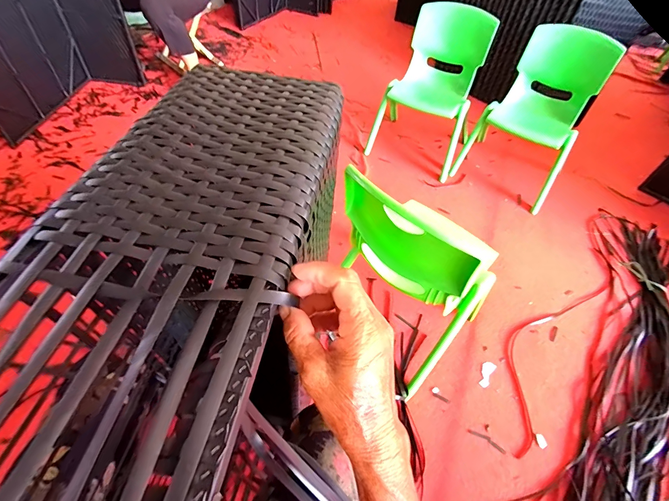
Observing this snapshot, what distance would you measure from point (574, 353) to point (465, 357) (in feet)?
1.011

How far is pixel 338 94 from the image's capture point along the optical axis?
1.343 feet

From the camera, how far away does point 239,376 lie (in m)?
0.193

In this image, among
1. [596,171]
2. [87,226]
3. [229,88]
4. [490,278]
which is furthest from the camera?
[596,171]

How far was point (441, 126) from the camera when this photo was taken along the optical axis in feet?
5.149

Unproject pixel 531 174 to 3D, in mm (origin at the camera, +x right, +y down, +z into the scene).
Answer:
(844, -328, 1482)

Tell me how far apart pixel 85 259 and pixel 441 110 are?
1301 mm

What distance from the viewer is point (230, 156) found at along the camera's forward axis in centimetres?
30.6

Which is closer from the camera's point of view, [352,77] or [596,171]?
[596,171]

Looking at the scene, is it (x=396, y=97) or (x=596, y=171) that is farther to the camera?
(x=596, y=171)

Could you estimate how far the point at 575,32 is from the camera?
117.1 centimetres

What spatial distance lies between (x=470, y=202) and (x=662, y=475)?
2.961 feet

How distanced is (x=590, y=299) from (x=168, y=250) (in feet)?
4.019

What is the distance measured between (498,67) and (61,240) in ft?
6.659

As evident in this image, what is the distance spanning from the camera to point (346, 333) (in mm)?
212

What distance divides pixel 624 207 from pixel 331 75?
5.263 ft

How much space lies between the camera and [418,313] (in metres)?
0.995

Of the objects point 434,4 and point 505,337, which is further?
point 434,4

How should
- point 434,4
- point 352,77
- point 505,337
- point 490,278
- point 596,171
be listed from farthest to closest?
point 352,77
point 596,171
point 434,4
point 505,337
point 490,278

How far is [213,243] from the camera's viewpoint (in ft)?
0.792

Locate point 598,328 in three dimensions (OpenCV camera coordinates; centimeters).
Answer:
(76.4, 22.5, 99.9)

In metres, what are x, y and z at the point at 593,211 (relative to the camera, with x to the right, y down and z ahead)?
(0.996, -0.151, 1.331)

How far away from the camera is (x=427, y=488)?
0.737 metres
